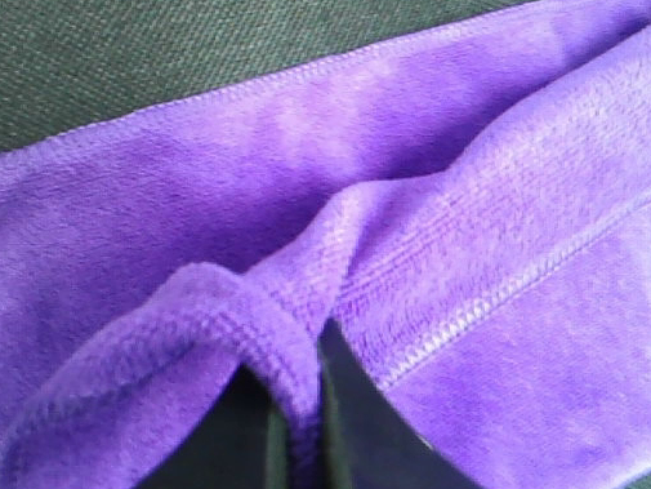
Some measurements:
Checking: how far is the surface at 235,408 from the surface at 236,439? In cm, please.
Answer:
0.7 centimetres
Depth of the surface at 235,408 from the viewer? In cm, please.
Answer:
8.6 centimetres
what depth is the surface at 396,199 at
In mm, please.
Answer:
163 millimetres
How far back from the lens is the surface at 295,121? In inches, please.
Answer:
6.7 inches
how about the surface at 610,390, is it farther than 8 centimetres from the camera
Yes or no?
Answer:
Yes
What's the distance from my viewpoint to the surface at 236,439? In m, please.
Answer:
0.079 metres
